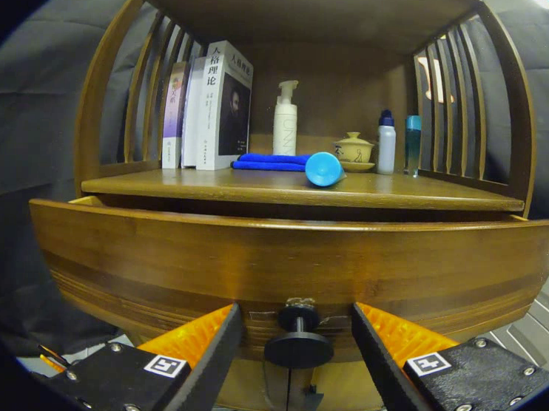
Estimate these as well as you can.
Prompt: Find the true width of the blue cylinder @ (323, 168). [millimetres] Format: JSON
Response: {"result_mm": 31}

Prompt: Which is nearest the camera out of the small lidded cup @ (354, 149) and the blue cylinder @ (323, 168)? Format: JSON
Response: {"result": "blue cylinder"}

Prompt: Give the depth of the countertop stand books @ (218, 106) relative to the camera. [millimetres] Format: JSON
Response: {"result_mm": 343}

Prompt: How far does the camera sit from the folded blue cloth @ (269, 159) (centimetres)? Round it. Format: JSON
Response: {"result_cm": 39}

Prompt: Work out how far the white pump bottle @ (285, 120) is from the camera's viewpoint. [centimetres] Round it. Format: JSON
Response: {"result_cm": 42}

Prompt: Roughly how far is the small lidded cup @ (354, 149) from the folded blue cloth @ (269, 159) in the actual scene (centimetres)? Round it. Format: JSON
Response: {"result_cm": 15}

